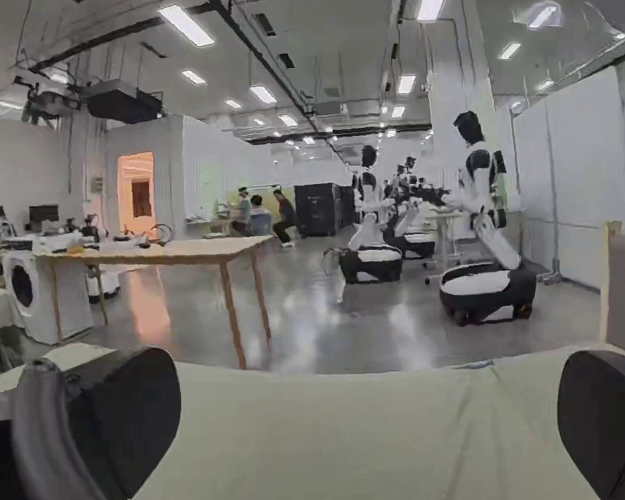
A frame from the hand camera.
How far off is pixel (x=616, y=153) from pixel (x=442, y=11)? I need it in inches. Around 192.7 in, point to point.
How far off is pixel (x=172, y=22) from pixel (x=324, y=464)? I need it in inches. Around 186.9 in, point to point.
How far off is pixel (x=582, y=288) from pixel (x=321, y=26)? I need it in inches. Around 290.0 in, point to point.
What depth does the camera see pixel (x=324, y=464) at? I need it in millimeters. Its depth is about 602 mm.
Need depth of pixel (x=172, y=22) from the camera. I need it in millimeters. 3477 mm, roughly.
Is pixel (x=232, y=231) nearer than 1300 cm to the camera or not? Yes.
